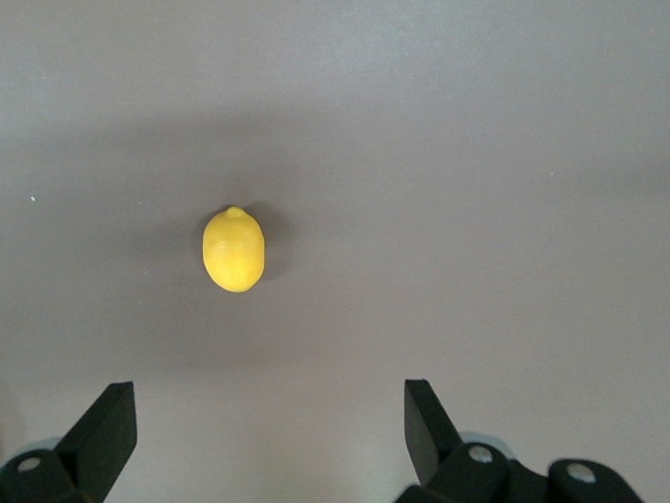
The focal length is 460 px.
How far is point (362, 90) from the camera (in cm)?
46.2
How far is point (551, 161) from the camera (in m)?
0.480
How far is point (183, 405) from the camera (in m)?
0.581
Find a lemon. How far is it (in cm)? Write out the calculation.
Location: (232, 237)
Edges: (234, 207), (234, 291)
Apparent size = 291 - 207 = 84 px
Physical size ~ 8.6 cm
Depth = focal length * physical size / apparent size = 460 * 8.6 / 84 = 47.1 cm
